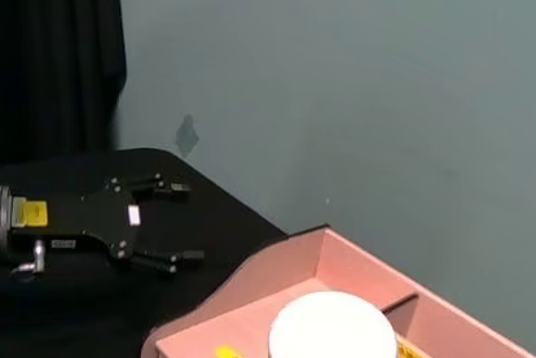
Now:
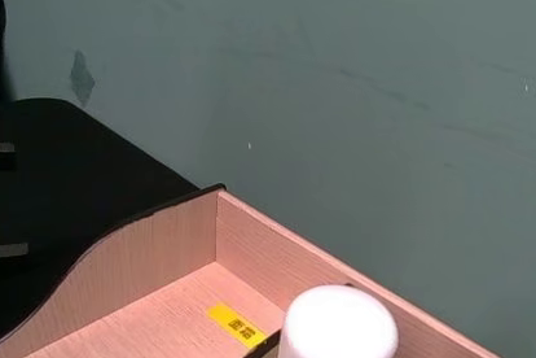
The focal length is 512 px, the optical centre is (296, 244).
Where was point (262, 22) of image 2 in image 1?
[349, 112]
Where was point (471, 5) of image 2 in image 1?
[503, 118]
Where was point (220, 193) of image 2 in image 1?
[327, 231]
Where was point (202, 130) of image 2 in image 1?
[289, 184]
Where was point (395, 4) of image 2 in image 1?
[450, 111]
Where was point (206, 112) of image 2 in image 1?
[294, 171]
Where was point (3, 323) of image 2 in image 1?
[150, 312]
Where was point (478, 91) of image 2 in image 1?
[505, 174]
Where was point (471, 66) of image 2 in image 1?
[501, 158]
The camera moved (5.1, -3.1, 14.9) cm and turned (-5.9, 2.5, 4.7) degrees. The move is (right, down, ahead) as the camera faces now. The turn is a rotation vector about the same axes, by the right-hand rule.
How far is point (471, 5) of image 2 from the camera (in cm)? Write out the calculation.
Match in image 1: (503, 118)
Lens distortion: small
With the camera's turn undone = (503, 118) rotated by (5.9, -2.5, -4.7) degrees = (470, 47)
Disparity in y = 47 - 5 = 42 px
Pixels from centre = 47 - 244 = -197 px
Depth = (focal length * move down - pixels from centre * move ahead) / disparity = (512 * (-3.1) - (-197) * 14.9) / 42 = (-1587.2 - (-2935.3)) / 42 = 1348.1 / 42 = 32.1 cm
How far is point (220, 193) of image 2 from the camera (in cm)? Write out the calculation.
Match in image 1: (327, 231)
Lens distortion: small
With the camera's turn undone = (327, 231) rotated by (5.9, -2.5, -4.7) degrees = (301, 176)
Disparity in x = 301 - 220 = 81 px
Pixels from centre = 301 - 296 = 5 px
Depth = (focal length * move right - pixels from centre * move ahead) / disparity = (512 * 5.1 - 5 * 14.9) / 81 = (2611.2 - 74.5) / 81 = 2536.7 / 81 = 31.3 cm
